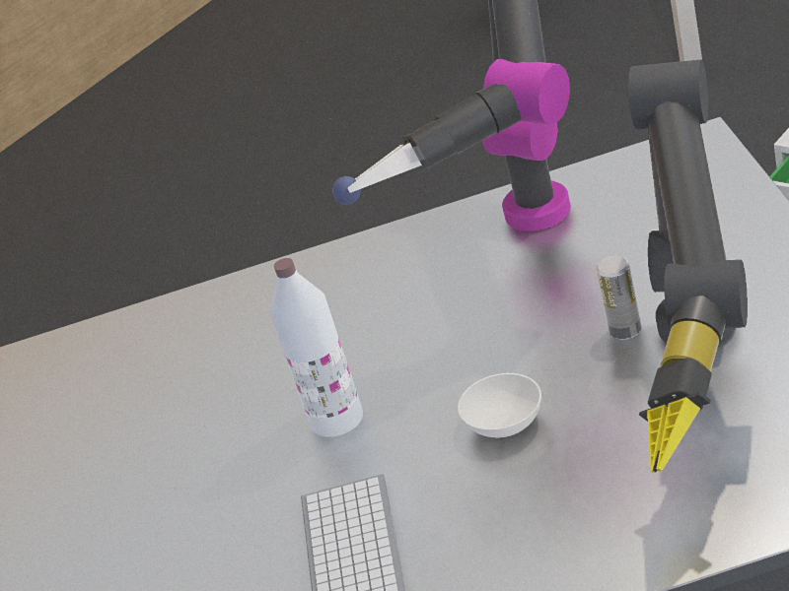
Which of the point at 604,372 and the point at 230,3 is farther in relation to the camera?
the point at 230,3

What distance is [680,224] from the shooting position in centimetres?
229.0

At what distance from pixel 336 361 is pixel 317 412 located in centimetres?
9.7

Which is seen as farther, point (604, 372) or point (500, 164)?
point (500, 164)

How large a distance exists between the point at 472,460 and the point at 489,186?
226.5 centimetres

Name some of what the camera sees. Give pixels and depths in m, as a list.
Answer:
- bottle (314, 353): 2.457 m
- bowl (500, 404): 2.510 m

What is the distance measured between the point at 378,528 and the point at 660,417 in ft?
1.47

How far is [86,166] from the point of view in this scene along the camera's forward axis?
5304 millimetres

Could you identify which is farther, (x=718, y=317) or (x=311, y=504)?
(x=311, y=504)

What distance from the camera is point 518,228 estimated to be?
9.460 feet

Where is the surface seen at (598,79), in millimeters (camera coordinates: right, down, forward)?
(626, -666, 4961)

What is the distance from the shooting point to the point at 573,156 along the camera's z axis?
15.234ft

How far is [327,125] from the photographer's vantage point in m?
5.14

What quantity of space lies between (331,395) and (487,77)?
1.795 feet

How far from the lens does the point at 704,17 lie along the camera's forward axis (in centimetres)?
511.3

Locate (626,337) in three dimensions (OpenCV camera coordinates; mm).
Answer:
(369, 67, 2565)

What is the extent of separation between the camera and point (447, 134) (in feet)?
7.93

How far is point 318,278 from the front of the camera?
9.590 feet
